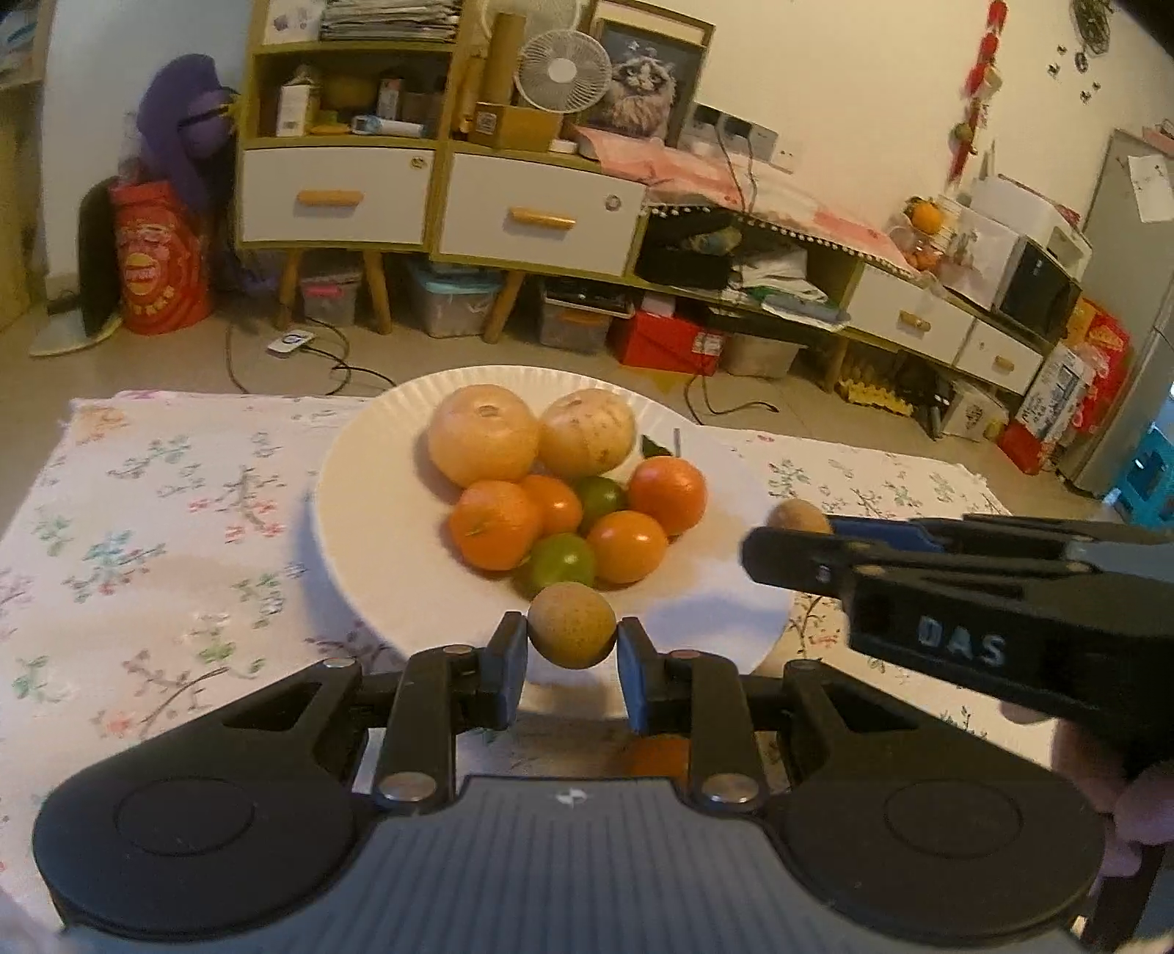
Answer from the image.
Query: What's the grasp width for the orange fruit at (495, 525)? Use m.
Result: 0.035 metres, roughly.
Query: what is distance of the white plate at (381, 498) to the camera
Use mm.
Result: Looks like 225 millimetres.
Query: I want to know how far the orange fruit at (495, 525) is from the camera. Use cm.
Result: Depth: 21.7 centimetres.
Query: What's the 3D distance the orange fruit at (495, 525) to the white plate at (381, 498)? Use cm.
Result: Approximately 5.3 centimetres.
